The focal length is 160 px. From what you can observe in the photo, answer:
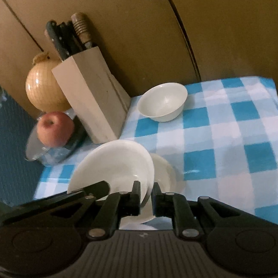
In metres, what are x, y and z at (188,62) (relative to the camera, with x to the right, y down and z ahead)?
(0.122, -0.192, 0.354)

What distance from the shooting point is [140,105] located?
0.354 metres

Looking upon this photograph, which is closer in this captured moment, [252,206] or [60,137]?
[252,206]

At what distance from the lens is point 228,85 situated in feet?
1.091

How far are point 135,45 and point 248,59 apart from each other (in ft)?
0.917

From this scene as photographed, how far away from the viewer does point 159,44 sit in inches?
12.95

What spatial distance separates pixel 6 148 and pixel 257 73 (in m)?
1.021

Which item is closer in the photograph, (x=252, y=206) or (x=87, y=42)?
(x=252, y=206)

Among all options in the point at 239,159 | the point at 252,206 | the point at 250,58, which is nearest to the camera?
the point at 252,206

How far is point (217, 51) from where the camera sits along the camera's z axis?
0.303m

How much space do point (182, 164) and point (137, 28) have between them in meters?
0.312

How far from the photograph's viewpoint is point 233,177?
209 mm

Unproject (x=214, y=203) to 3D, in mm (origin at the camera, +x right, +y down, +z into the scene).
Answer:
(42, 35, 77)

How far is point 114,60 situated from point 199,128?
27.3 centimetres

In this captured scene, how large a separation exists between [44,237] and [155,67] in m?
0.413

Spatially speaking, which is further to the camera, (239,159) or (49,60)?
(49,60)

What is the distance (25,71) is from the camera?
43.4 centimetres

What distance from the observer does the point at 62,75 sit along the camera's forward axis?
0.941ft

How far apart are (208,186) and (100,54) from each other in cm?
36.5

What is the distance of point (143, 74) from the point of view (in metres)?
0.406

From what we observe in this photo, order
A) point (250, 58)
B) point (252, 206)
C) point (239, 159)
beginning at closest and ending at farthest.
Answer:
point (252, 206), point (239, 159), point (250, 58)

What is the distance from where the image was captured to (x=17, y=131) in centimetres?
65.3

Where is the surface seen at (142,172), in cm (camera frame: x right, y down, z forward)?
(0.4, 3.5, 16.8)
